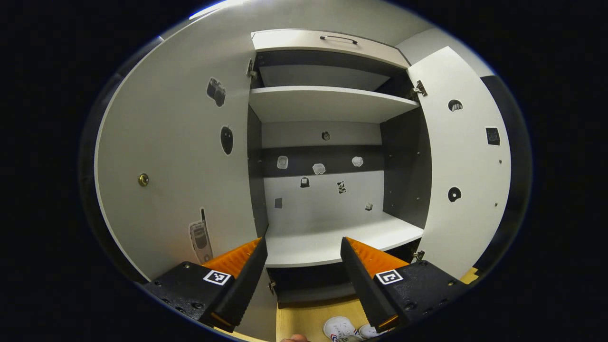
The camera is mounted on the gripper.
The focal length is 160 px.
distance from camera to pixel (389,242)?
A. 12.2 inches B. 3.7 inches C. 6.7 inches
A.
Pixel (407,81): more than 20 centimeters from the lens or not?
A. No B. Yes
B.
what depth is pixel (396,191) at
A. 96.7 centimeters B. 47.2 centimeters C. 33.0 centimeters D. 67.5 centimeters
B.
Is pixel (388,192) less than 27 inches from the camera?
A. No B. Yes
B.
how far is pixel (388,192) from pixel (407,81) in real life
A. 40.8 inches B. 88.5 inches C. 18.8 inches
C.
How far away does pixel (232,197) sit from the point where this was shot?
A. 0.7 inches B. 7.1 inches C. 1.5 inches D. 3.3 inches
B.
